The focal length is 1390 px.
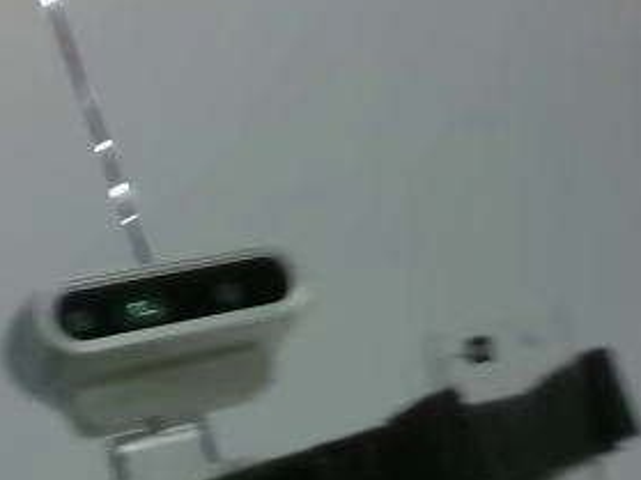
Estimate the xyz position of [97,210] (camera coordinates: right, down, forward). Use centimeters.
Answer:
(-14.1, -1.9, 88.4)

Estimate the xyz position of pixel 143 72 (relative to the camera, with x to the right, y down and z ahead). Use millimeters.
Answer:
(-113, -107, 905)

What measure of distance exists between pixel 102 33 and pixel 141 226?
0.127m

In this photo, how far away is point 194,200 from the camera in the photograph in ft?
2.934

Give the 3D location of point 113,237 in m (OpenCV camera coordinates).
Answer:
(-0.130, -0.001, 0.882)

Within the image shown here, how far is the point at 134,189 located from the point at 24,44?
114 mm

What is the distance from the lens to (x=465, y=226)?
0.917 meters

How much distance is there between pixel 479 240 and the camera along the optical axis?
3.006 ft

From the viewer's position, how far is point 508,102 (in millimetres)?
935

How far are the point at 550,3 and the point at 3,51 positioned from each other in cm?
36.1

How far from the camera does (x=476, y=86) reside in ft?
3.065

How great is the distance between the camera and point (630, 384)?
0.916 metres

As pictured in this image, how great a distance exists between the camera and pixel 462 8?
94.2 centimetres

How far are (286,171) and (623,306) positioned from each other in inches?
9.51

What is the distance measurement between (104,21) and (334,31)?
5.85 inches

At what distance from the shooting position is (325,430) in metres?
0.881

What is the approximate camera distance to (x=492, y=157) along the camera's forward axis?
92.7 centimetres

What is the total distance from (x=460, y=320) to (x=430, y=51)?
181 mm
